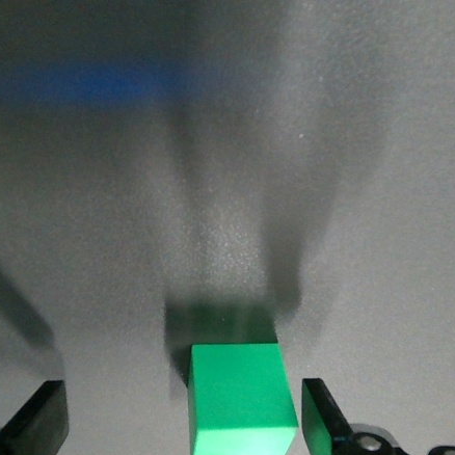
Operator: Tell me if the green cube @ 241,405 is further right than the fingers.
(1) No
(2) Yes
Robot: 2
